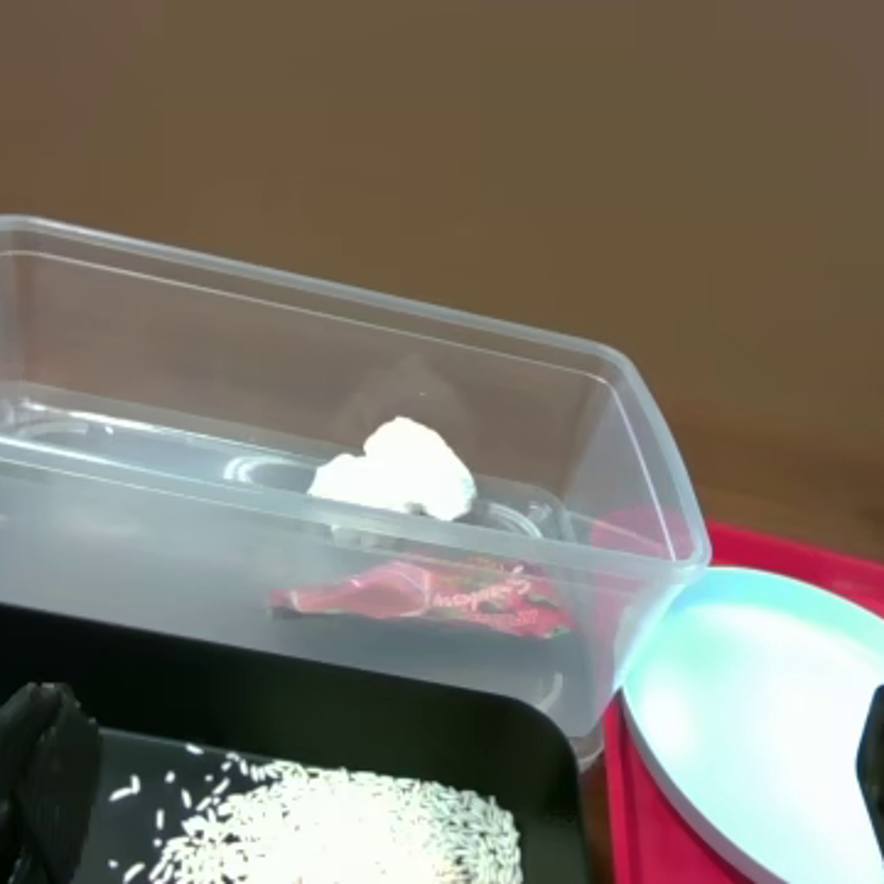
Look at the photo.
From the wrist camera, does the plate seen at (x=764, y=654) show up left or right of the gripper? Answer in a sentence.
With respect to the fingers, the plate seen at (x=764, y=654) is located on the right.
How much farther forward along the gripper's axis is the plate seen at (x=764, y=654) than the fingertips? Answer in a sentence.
Counting only the direction the gripper points, the plate seen at (x=764, y=654) is ahead of the jaw tips by 23.3 centimeters.
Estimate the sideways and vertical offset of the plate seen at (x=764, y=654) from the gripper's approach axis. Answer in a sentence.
It's 13.8 centimeters right and 19.0 centimeters down in the gripper's frame.
